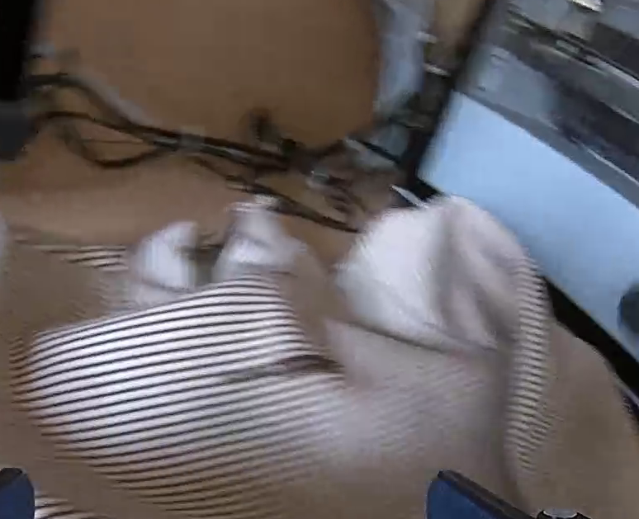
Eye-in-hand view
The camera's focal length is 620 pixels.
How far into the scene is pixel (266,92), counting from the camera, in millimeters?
472
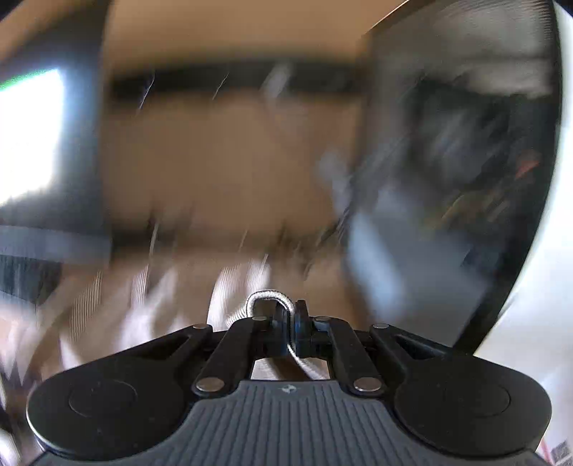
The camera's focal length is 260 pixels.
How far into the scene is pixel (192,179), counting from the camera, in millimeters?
485
